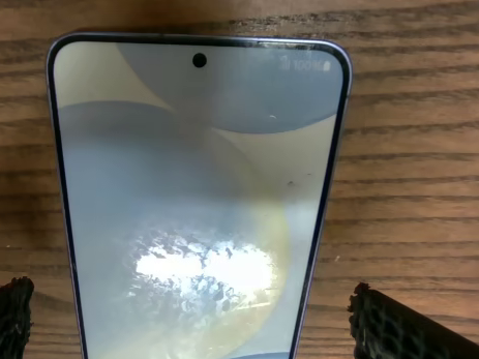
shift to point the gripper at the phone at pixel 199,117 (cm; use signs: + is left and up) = +0, +5
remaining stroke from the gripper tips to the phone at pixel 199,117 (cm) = 2
